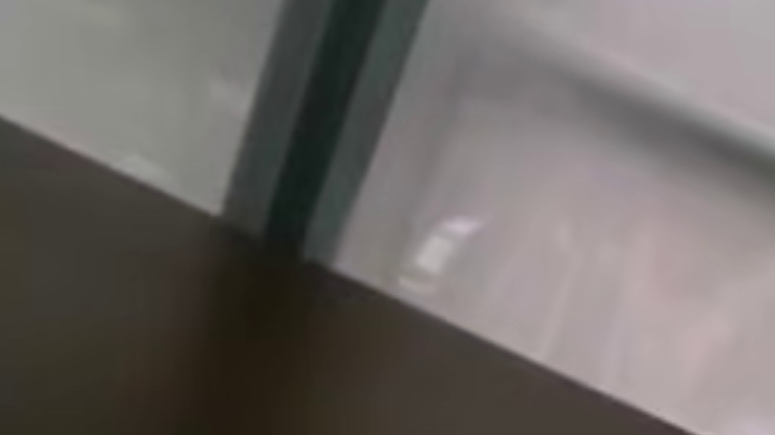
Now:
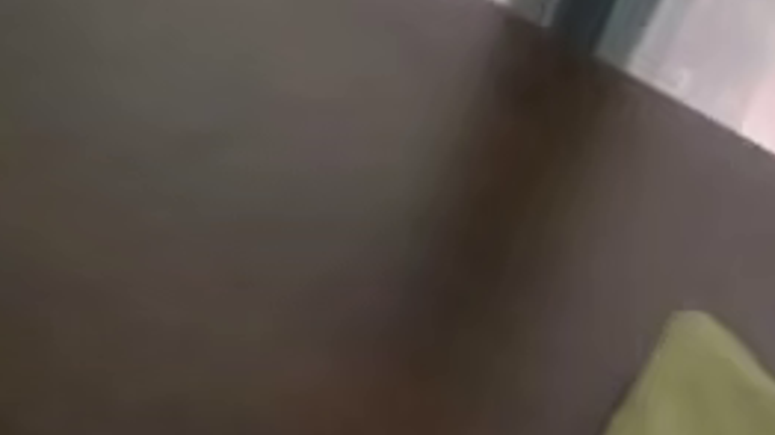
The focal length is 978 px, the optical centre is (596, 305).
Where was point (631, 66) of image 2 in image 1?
[341, 265]
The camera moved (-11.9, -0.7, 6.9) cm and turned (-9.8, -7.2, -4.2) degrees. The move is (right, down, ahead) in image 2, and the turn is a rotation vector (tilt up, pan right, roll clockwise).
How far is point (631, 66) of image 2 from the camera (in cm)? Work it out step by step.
Same point in image 1: (341, 265)
Lens distortion: small
With the camera's turn undone = (341, 265) rotated by (9.8, 7.2, 4.2) degrees = (474, 83)
Disparity in x = 474 - 631 = -157 px
Pixels from centre = 474 - 596 = -122 px
Depth = (focal length * move right - pixels from centre * move ahead) / disparity = (978 * (-11.9) - (-122) * 6.9) / (-157) = (-11638.2 - (-841.8)) / (-157) = -10796.4 / (-157) = 68.8 cm
